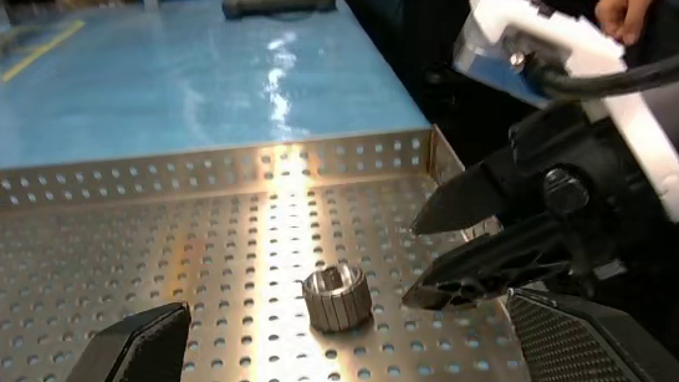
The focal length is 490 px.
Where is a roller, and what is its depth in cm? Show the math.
Position in the image: (338, 298)
Endpoints: (329, 265), (345, 330)
Size in the image = √((345 − 329)² + (330 − 265)²) = 67 px
Real size ≈ 3.6 cm
Distance = focal length × real size / size in the image = 490 × 3.6 / 67 = 26.3 cm
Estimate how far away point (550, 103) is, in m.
0.174
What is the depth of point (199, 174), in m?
0.373
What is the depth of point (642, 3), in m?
0.648
